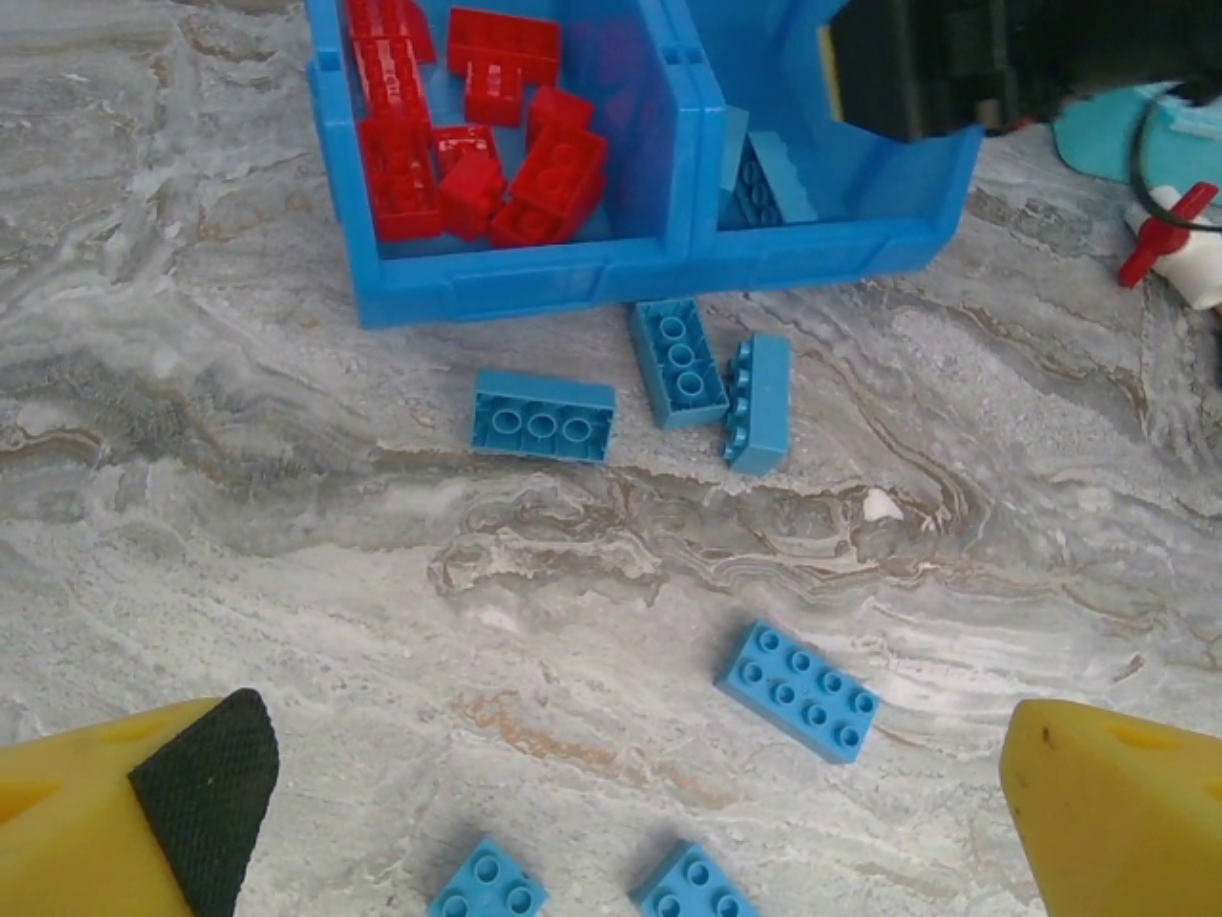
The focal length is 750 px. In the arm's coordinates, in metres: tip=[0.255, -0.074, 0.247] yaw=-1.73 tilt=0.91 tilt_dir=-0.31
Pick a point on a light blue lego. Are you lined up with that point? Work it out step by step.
Light blue lego: pixel (684, 386)
Going straight down, the gripper lands at: (521, 794)
Offset right in the image ≈ 0.069 m
Offset up in the image ≈ 0.185 m
Image right, in the arm's axes = (cos(yaw), sin(yaw)) = (cos(-1.73), sin(-1.73)) = (-0.159, -0.987)
Image up, in the arm's axes = (-sin(yaw), cos(yaw)) = (0.987, -0.159)
Move = offset right * image right + offset up * image up = 0.069 * (-0.159, -0.987) + 0.185 * (0.987, -0.159) = (0.172, -0.098) m
Target = tip + move = (0.255, -0.074) + (0.172, -0.098) = (0.427, -0.172) m
Distance to move = sqrt(0.172^2 + (-0.098)^2) = 0.198 m
Lined up (within 0.02 m)? 0.198 >= 0.02, so no
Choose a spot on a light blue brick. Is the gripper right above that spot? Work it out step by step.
Light blue brick: pixel (757, 419)
Going straight down, the gripper lands at: (521, 794)
Offset right in the image ≈ 0.100 m
Offset up in the image ≈ 0.162 m
Image right, in the arm's axes = (cos(yaw), sin(yaw)) = (cos(-1.73), sin(-1.73)) = (-0.159, -0.987)
Image up, in the arm's axes = (-sin(yaw), cos(yaw)) = (0.987, -0.159)
Move = offset right * image right + offset up * image up = 0.100 * (-0.159, -0.987) + 0.162 * (0.987, -0.159) = (0.144, -0.124) m
Target = tip + move = (0.255, -0.074) + (0.144, -0.124) = (0.399, -0.198) m
Distance to move = sqrt(0.144^2 + (-0.124)^2) = 0.190 m
Lined up (within 0.02 m)? 0.190 >= 0.02, so no
